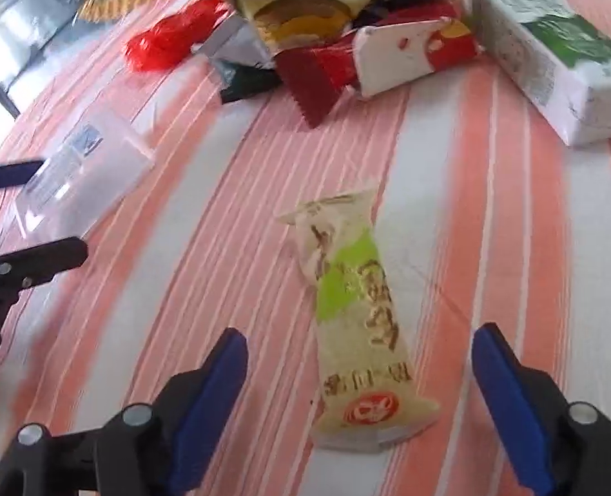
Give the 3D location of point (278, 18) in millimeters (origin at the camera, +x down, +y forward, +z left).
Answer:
(-111, 169, 16)

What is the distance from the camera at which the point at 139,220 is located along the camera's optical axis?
203 millimetres

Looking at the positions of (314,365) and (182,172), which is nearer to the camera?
(314,365)

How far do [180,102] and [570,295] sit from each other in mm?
258

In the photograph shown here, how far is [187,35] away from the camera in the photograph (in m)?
0.275

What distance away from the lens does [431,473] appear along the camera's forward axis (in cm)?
10.9

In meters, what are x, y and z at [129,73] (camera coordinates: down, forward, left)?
(-0.156, 0.312, 0.166)

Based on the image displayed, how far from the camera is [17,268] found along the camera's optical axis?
0.492ft

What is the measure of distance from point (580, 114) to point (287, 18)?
14.5 centimetres

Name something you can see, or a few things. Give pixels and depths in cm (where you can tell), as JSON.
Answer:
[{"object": "white-green carton", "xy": [556, 64], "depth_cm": 13.5}, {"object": "yellow-green snack wrapper", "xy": [357, 321]}]

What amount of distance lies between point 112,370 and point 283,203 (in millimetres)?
112

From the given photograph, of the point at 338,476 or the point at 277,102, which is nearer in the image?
the point at 338,476

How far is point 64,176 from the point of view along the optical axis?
0.195 metres

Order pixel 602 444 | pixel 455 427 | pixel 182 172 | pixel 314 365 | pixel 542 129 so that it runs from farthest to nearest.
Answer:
1. pixel 182 172
2. pixel 542 129
3. pixel 314 365
4. pixel 455 427
5. pixel 602 444

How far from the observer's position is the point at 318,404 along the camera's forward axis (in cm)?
13.2

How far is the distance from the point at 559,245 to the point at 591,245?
0.015m

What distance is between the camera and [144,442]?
7.1 cm

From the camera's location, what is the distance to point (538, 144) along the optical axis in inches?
6.28
